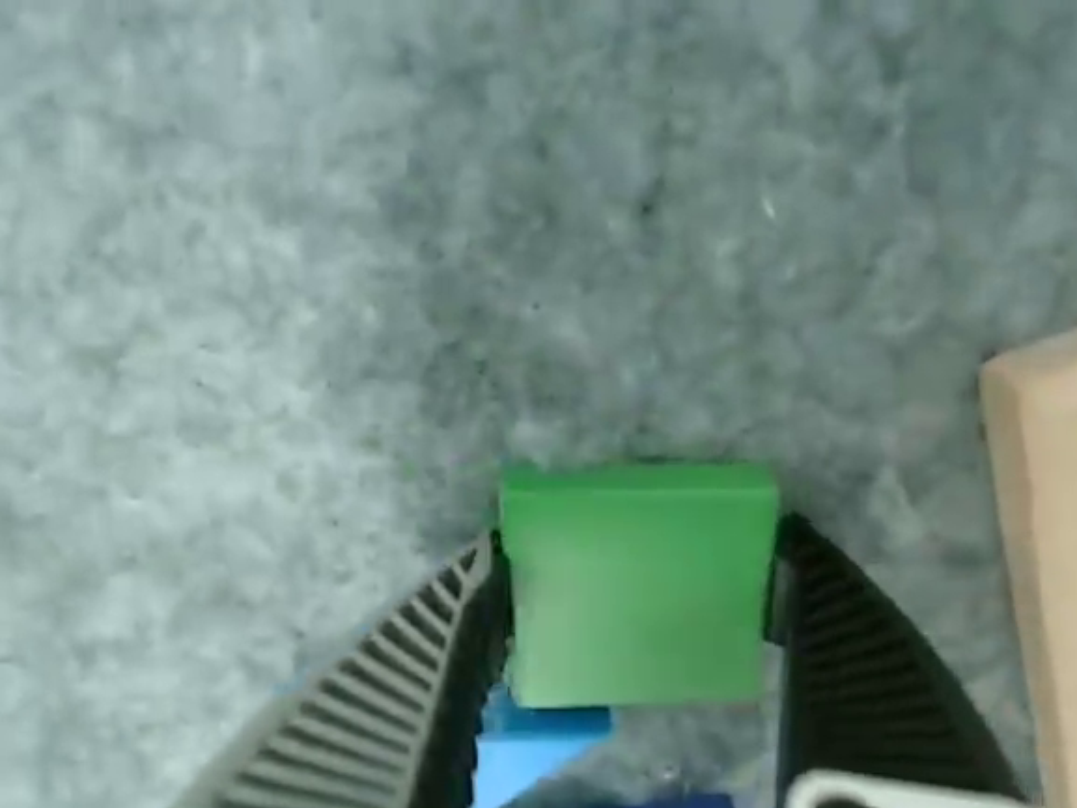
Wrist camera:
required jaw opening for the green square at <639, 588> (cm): 3.5
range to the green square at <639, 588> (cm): 11.8
